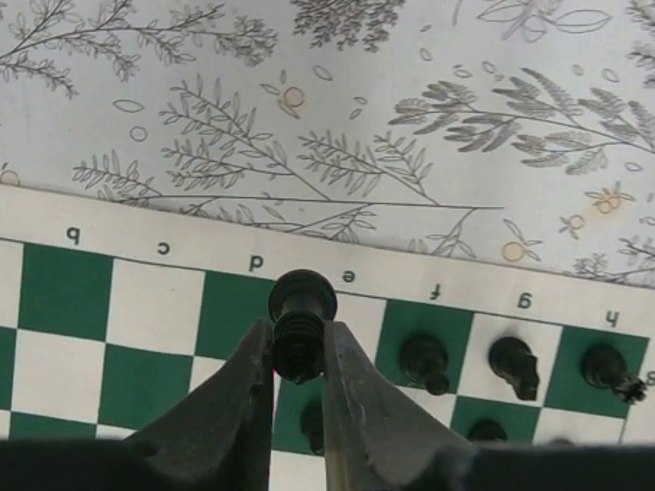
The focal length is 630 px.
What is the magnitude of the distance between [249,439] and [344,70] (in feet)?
0.613

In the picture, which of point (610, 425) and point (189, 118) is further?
point (610, 425)

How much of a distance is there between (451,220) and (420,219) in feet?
0.040

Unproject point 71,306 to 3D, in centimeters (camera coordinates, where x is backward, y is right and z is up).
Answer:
(-25.1, -10.5, -2.5)

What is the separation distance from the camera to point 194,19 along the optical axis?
0.236 m

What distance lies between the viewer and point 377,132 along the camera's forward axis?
24.6cm

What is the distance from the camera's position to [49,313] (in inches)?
9.91

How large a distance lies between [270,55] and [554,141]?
11.6cm

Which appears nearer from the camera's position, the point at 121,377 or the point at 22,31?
the point at 22,31

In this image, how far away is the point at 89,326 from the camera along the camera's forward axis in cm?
25.3

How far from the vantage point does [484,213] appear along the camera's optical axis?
0.831 feet

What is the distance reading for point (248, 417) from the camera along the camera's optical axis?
86mm

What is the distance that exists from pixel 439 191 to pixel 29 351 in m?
0.180

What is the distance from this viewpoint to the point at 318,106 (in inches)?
9.58

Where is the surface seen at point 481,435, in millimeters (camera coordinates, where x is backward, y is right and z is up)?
(-266, 65, -80)

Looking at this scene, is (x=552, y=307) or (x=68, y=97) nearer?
(x=68, y=97)

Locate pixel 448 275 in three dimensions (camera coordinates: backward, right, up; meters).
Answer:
(-0.256, 0.049, -0.012)

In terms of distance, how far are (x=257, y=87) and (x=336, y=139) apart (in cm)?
3.7

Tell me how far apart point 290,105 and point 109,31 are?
0.243ft

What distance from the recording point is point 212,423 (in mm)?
83

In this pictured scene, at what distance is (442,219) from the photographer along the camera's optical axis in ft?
0.831
